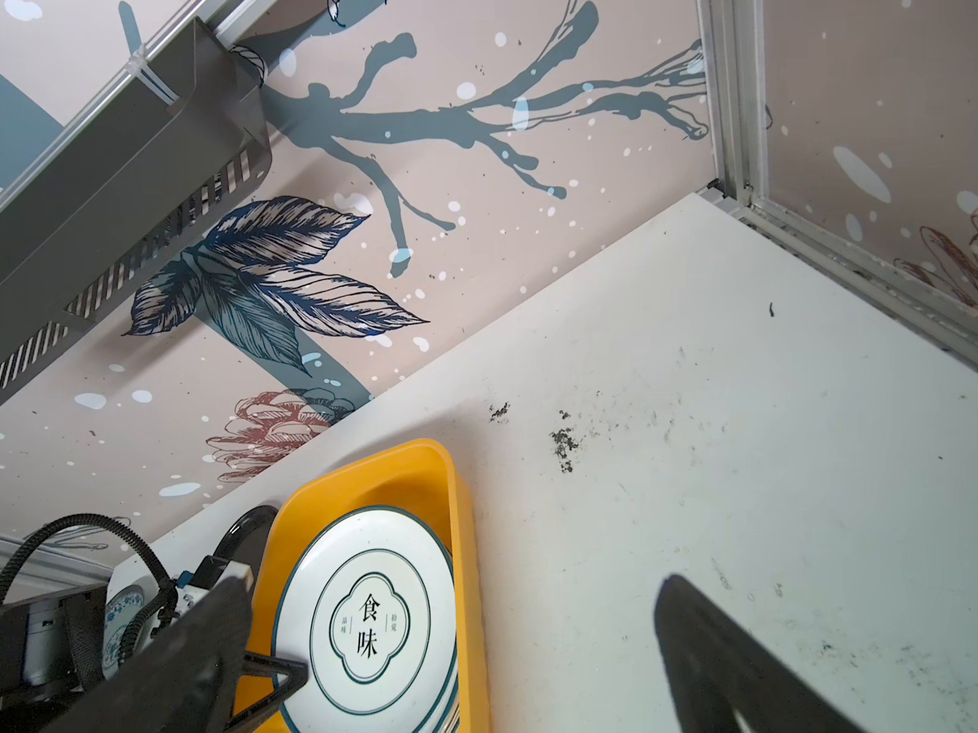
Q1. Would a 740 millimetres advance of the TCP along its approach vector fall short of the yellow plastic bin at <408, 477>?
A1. No.

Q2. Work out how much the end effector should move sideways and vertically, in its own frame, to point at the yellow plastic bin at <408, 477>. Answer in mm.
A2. left: 53, down: 231

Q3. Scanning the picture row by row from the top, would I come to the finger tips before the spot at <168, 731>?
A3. Yes.

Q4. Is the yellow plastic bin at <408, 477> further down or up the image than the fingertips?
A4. Up.

